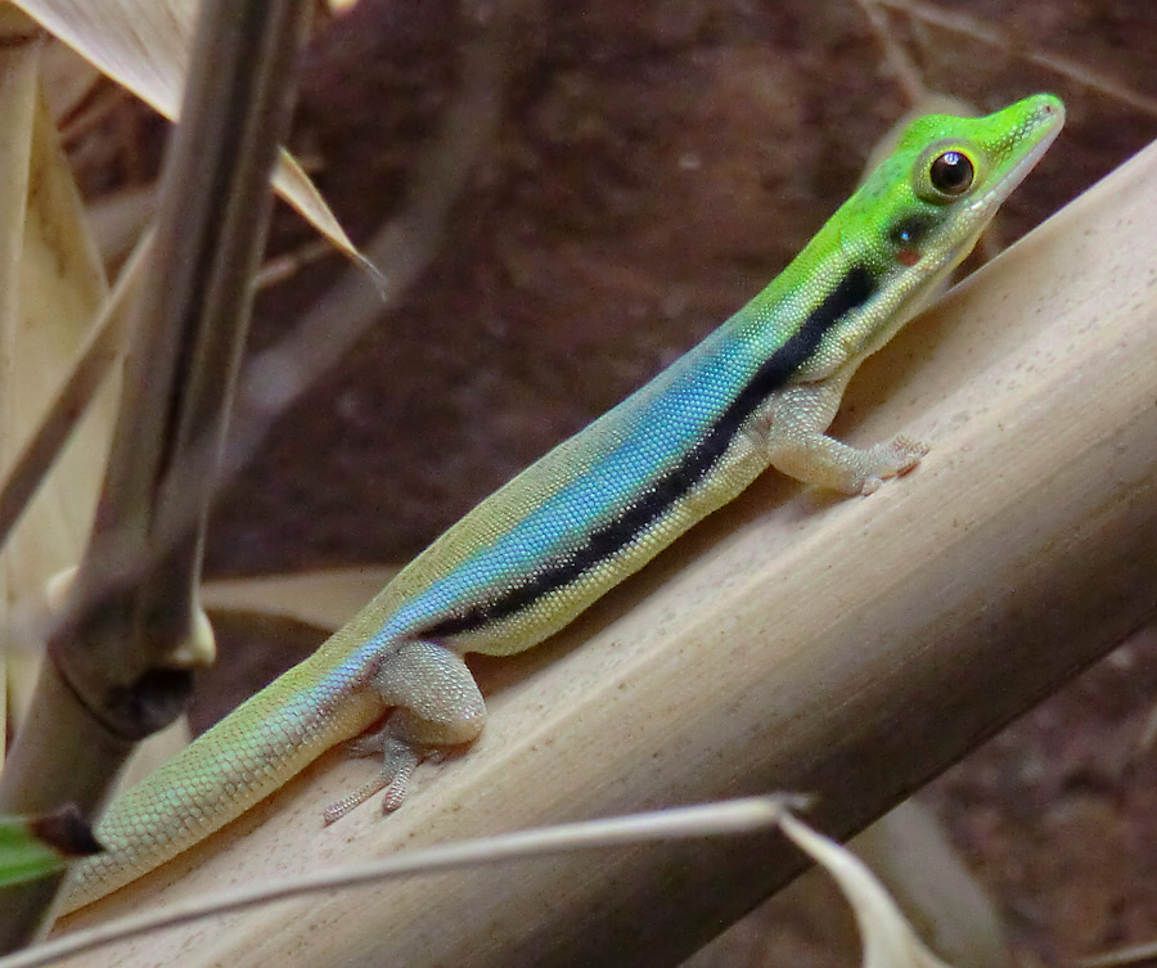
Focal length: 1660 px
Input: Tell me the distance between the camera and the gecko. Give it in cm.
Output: 8.1 centimeters.
